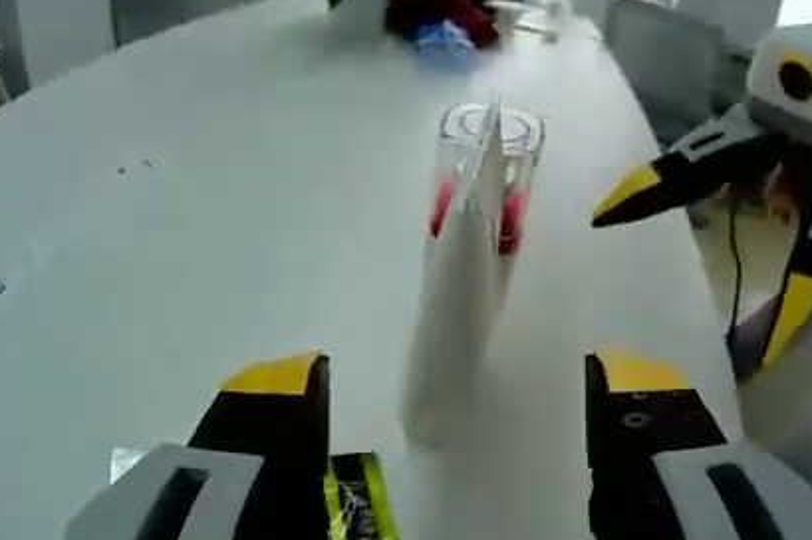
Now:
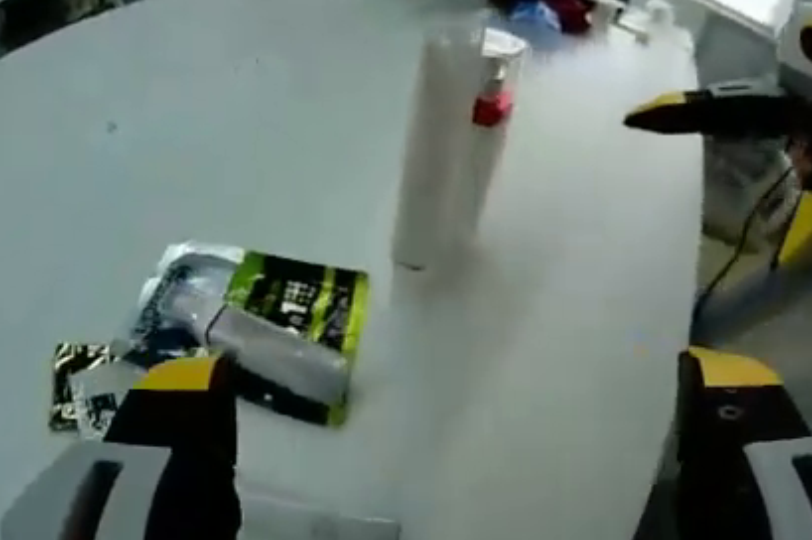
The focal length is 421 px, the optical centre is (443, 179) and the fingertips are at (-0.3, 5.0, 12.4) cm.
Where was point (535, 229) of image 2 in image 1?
[533, 322]
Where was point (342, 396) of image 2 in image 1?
out of view
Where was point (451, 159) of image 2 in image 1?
[482, 308]
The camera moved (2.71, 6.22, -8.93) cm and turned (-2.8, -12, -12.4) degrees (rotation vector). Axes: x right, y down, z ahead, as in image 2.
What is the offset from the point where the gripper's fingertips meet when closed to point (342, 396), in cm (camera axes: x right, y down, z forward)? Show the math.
In image 1: out of view, so can't triangulate
Depth ≈ 21.0 cm
Right of the camera ≈ -5.7 cm
Down from the camera ≈ 12.2 cm
From the fingertips = (right, down, depth) - fingertips = (-5.7, 12.2, 21.0) - (-0.3, 5.0, 12.4) = (-5.4, 7.2, 8.6) cm
Between the fingers? no
